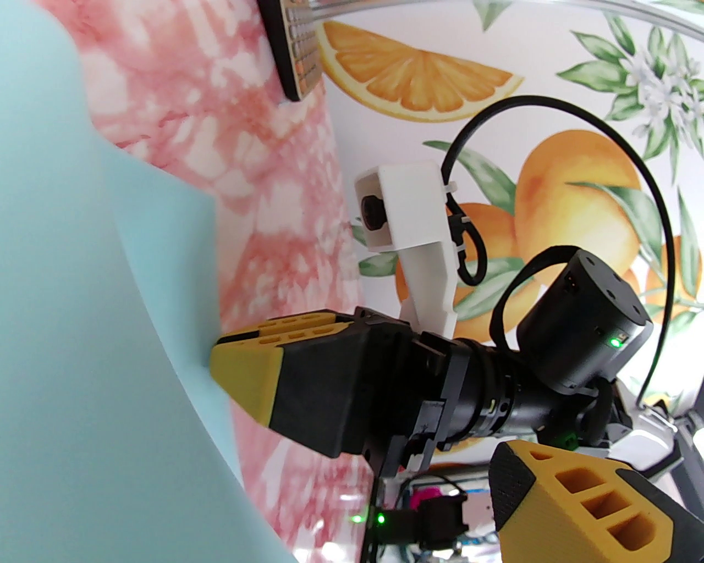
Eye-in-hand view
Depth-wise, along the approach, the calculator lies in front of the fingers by 11.4 inches.
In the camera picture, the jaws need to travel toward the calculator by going up.
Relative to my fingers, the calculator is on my left.
